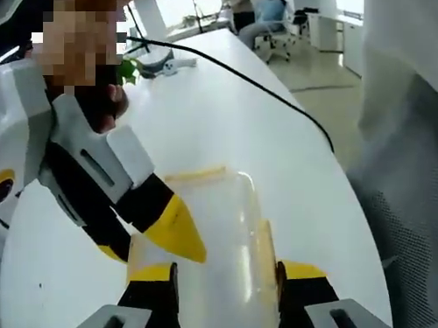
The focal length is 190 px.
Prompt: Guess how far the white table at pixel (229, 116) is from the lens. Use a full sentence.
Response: From the lens, the white table at pixel (229, 116) is about 35.1 centimetres away.

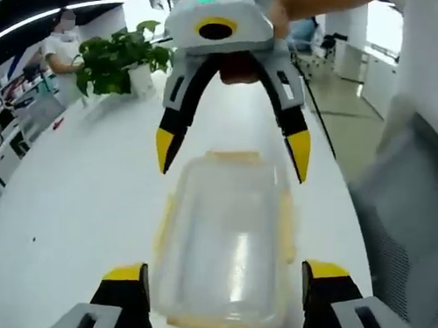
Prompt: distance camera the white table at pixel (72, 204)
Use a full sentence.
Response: The white table at pixel (72, 204) lies at roughly 28.0 centimetres from the camera.

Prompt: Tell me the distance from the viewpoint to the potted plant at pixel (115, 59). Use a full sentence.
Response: Looking through the camera, the potted plant at pixel (115, 59) is about 43.7 centimetres away.

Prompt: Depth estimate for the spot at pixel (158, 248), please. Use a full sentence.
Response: The camera sees the spot at pixel (158, 248) at a depth of 21.1 centimetres.

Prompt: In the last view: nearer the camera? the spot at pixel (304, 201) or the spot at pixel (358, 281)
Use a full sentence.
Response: In the depth comparison of the spot at pixel (304, 201) and the spot at pixel (358, 281), the closer one is the spot at pixel (358, 281).

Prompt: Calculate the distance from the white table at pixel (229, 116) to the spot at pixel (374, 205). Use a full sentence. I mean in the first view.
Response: In the real scene, the white table at pixel (229, 116) and the spot at pixel (374, 205) are separated by 28.9 centimetres, point to point.

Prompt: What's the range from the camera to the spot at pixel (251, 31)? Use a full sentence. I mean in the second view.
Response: The camera is separated from the spot at pixel (251, 31) by 11.4 centimetres.

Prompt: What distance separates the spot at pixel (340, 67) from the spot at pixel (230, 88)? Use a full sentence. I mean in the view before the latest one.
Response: The spot at pixel (340, 67) and the spot at pixel (230, 88) sit about 287.2 centimetres from each other.

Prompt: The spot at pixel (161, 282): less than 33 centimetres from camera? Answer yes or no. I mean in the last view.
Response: yes

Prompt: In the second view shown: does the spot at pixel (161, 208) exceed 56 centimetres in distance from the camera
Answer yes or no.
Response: no

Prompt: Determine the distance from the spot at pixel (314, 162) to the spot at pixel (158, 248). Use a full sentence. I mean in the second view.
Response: From the spot at pixel (314, 162) to the spot at pixel (158, 248) it is 27.3 centimetres.

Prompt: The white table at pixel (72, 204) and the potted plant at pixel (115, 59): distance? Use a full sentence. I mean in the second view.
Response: The potted plant at pixel (115, 59) lies at a distance from the white table at pixel (72, 204) of about 42.6 centimetres.

